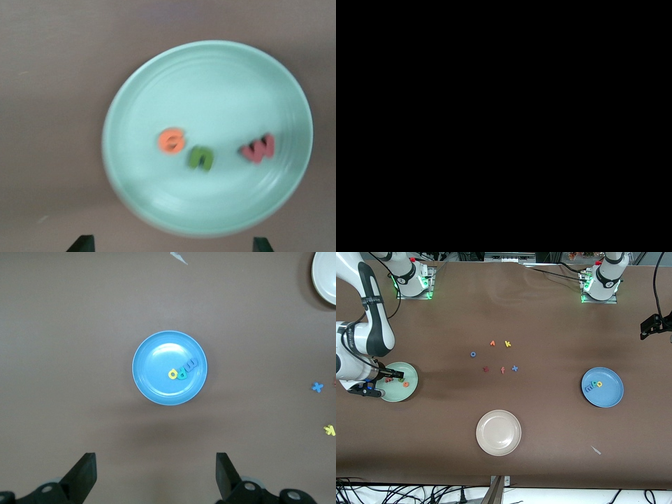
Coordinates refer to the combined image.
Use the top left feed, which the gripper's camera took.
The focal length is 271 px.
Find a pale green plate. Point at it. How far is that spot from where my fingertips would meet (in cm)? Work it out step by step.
Where the fingertips would meet: pixel (176, 242), depth ≈ 16.4 cm
Pale green plate: pixel (206, 67), depth ≈ 24.4 cm
Ahead = object depth - fingertip depth = 24.4 - 16.4 = 8.0 cm
Right of the fingertips ≈ 2.2 cm
Down from the fingertips ≈ -13.0 cm
Total distance = √(ahead² + right² + down²) = √(8.0² + 2.2² + (-13.0)²) = 15.4 cm
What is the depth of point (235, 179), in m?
0.296
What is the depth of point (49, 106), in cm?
25.9
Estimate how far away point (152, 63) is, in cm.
22.4
